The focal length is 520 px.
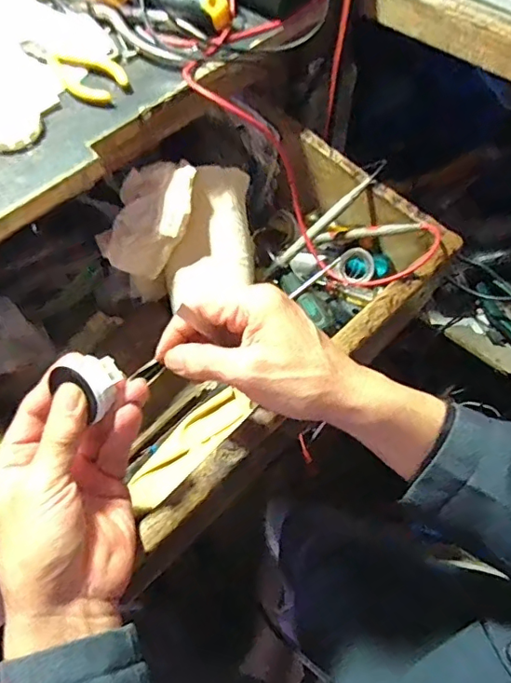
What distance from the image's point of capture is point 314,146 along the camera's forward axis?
0.498 metres

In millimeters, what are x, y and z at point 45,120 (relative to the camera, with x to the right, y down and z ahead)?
(-154, -161, 381)

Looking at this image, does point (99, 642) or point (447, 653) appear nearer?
point (99, 642)

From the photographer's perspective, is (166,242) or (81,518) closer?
(81,518)

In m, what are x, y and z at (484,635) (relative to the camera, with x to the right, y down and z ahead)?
(0.181, 0.233, 0.412)

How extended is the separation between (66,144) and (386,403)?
284 millimetres

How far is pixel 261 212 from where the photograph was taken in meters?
0.564

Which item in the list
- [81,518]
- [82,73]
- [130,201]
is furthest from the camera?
[130,201]

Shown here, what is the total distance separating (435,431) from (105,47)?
1.248 ft

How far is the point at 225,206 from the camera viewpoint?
46.5cm

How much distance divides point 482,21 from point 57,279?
430 millimetres

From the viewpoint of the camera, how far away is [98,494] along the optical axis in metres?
0.324

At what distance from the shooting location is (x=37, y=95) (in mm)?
392

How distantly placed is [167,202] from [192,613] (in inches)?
31.86

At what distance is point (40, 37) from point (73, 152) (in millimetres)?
130

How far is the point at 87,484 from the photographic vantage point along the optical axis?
323 millimetres

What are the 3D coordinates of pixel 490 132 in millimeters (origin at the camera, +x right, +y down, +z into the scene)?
(325, -288, 735)

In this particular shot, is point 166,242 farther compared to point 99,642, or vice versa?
point 166,242

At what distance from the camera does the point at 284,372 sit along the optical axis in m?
0.314

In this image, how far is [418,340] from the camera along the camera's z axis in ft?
3.036

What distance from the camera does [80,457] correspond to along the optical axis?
1.060 feet

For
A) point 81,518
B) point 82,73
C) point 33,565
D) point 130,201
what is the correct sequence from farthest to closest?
point 130,201 > point 82,73 > point 81,518 > point 33,565

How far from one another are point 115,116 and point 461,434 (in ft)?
1.083
